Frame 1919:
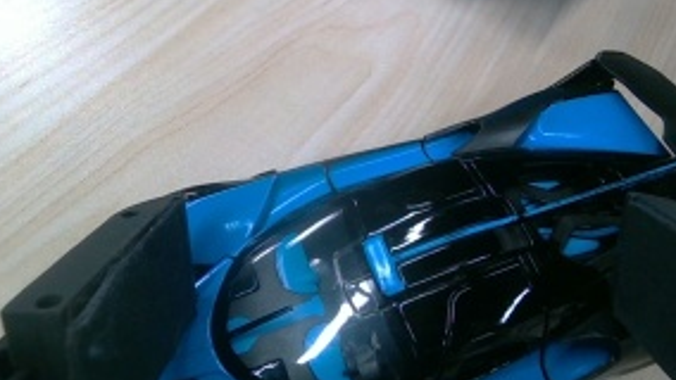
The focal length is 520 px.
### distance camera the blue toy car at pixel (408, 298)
Approximately 9.3 cm.

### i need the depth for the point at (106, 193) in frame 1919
That's 13.9 cm.

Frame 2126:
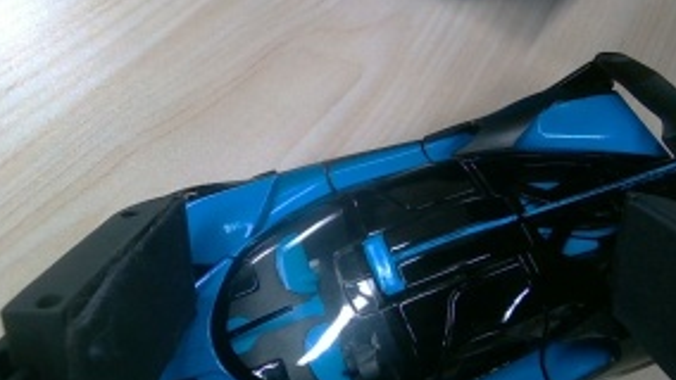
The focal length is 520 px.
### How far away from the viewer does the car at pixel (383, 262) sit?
It's roughly 9.4 cm from the lens.

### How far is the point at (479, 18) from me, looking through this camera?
Maybe 18.3 cm.

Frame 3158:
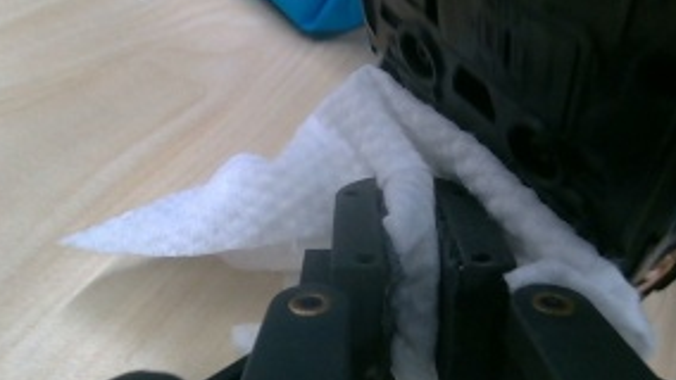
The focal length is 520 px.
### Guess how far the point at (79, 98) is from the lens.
I'd say 15.3 cm.

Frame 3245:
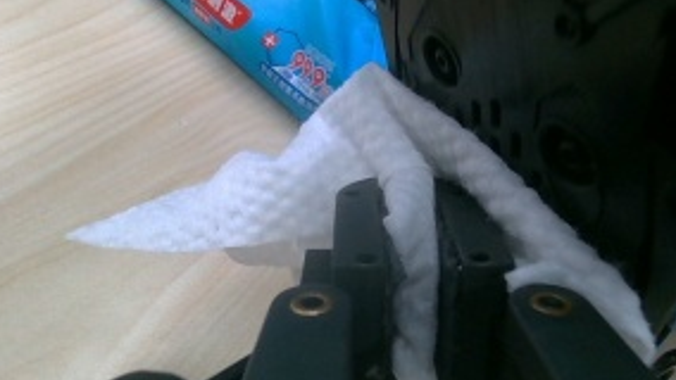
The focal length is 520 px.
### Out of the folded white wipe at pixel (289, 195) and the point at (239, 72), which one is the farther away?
It's the point at (239, 72).

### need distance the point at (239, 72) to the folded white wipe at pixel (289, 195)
I'd say 14.9 cm.

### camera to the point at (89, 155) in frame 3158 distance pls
Roughly 14.2 cm.

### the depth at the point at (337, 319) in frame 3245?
That's 6.6 cm.

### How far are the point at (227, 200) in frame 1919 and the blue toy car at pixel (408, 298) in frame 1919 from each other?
roughly 4.3 cm

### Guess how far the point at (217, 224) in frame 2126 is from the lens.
10.6 cm, roughly.

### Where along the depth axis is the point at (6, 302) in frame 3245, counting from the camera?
14.9 cm, roughly.

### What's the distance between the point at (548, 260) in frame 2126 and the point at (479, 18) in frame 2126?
I'd say 11.5 cm.

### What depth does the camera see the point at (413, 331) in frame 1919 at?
That's 9.2 cm.

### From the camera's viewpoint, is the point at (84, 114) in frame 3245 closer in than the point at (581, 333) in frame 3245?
No.

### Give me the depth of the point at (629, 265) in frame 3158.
The camera is 7.4 cm from the point at (629, 265) in frame 3158.

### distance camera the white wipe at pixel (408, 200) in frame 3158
Close to 9.2 cm.

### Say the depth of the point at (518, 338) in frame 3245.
That's 6.7 cm.

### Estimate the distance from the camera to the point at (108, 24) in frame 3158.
About 17.6 cm from the camera.

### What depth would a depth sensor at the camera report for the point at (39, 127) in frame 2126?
About 14.7 cm from the camera.

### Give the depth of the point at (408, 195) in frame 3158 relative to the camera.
The point at (408, 195) in frame 3158 sits about 9.3 cm away.

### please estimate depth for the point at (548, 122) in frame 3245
Depth: 7.4 cm.

